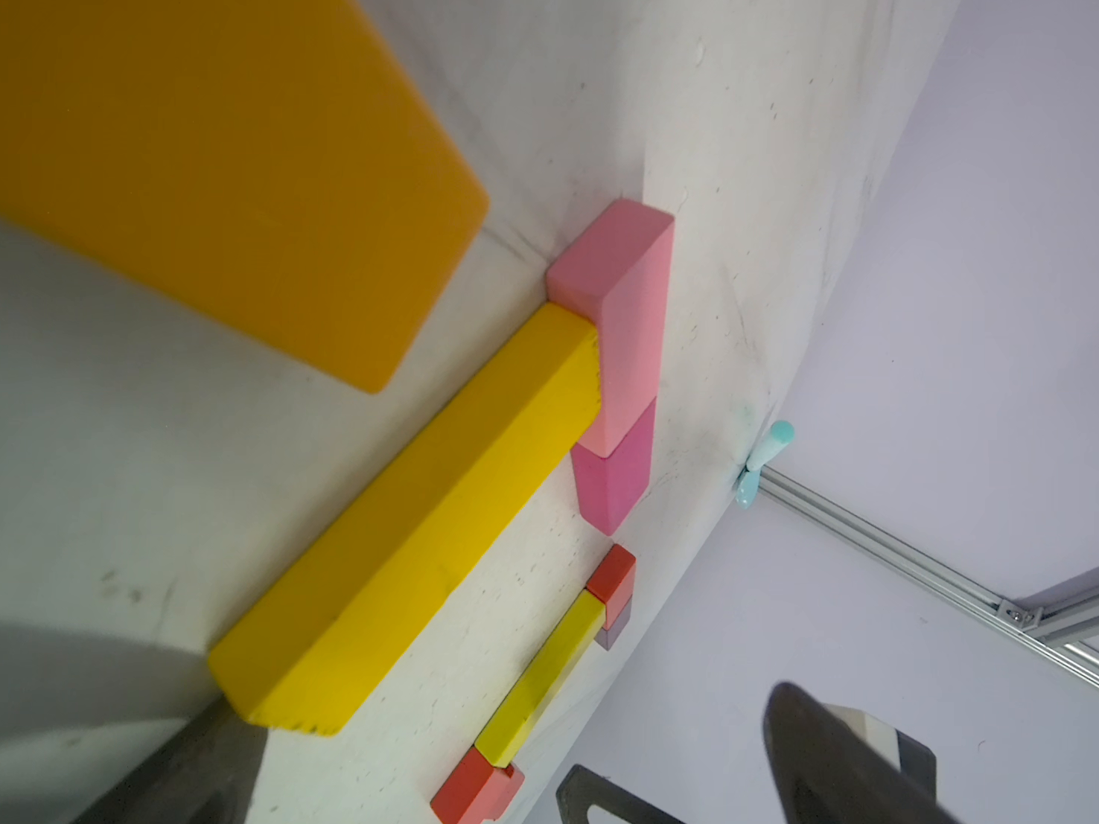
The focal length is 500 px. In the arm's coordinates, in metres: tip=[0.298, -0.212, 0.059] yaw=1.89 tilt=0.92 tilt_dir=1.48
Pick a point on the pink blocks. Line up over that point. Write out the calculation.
Pink blocks: at (625, 336)
Going straight down, the gripper lands at: (428, 624)
Error right in the image ≈ 0.067 m
Error up in the image ≈ 0.033 m
Image right, in the arm's axes = (cos(yaw), sin(yaw)) = (cos(1.89), sin(1.89)) = (-0.314, 0.949)
Image up, in the arm's axes = (-sin(yaw), cos(yaw)) = (-0.949, -0.314)
Move = error right * image right + error up * image up = 0.067 * (-0.314, 0.949) + 0.033 * (-0.949, -0.314) = (-0.052, 0.053) m
New position = tip + move = (0.298, -0.212) + (-0.052, 0.053) = (0.246, -0.159) m
Distance to move = sqrt((-0.052)^2 + 0.053^2) = 0.074 m
Lined up already (within 0.02 m)? 0.074 >= 0.02, so no
